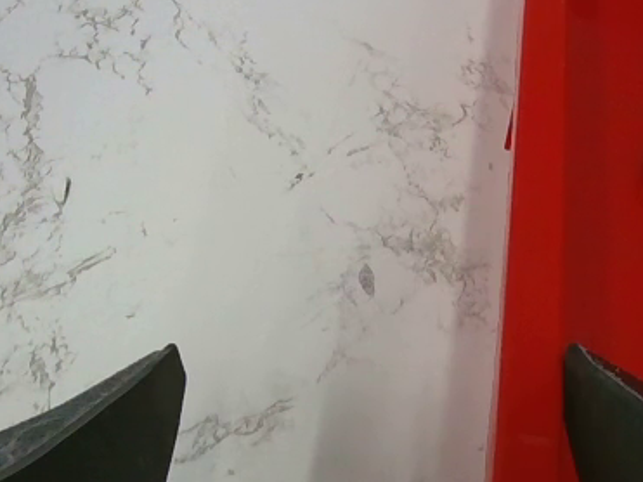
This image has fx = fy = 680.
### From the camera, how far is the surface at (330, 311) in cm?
24.1

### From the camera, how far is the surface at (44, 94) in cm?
31.2

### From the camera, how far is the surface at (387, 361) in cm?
22.8

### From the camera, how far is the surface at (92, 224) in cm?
26.8

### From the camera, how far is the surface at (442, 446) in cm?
21.0

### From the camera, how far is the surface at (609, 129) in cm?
28.0

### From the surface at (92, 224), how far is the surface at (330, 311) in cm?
10.0

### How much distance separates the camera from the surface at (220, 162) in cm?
28.4

